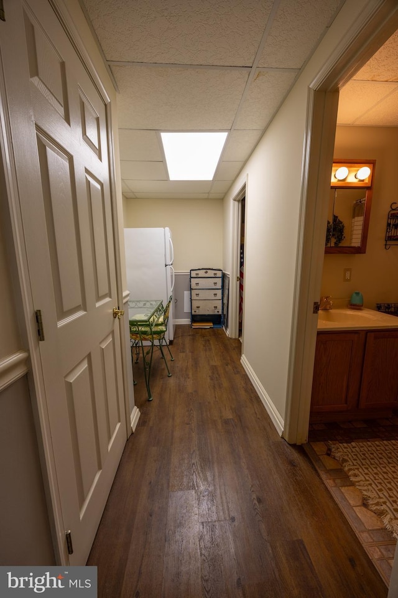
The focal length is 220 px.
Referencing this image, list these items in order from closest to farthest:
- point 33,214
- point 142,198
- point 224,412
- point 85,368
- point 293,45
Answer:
point 33,214 → point 85,368 → point 293,45 → point 224,412 → point 142,198

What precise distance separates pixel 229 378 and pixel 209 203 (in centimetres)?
322

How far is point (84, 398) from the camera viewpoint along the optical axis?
978mm

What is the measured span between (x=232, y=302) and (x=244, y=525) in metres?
2.75

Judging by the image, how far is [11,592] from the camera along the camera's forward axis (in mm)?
567

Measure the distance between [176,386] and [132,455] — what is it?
2.81ft

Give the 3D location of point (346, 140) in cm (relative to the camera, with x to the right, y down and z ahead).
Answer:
(128, -138, 193)

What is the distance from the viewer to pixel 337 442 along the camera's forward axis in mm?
1615

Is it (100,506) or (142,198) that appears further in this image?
(142,198)

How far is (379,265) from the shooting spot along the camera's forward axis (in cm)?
207

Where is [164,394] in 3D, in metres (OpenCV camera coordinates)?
(-0.34, 0.95, 2.21)

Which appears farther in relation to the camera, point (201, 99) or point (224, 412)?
point (224, 412)

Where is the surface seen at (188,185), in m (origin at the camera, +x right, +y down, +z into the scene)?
(-0.17, -1.74, 3.38)

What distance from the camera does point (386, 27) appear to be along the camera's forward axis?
2.83ft

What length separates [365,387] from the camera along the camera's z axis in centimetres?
172

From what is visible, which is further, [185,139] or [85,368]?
[185,139]

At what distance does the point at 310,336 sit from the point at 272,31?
65.1 inches

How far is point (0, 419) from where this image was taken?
0.53 m

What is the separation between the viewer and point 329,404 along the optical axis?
1.73 m

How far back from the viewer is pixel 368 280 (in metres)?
2.09

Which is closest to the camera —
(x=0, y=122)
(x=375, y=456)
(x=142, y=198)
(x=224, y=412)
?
(x=0, y=122)

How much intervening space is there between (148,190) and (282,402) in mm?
3515

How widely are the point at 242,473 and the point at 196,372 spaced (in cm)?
129
